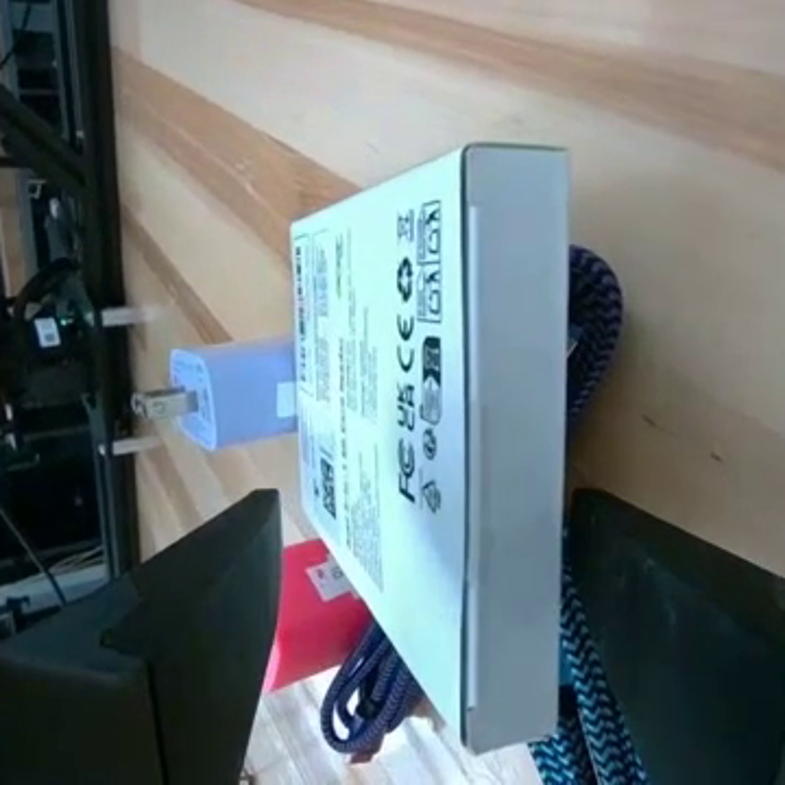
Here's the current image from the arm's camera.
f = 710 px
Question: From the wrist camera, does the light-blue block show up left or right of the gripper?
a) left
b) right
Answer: a

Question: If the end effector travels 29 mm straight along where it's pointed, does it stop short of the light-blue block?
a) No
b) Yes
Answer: b

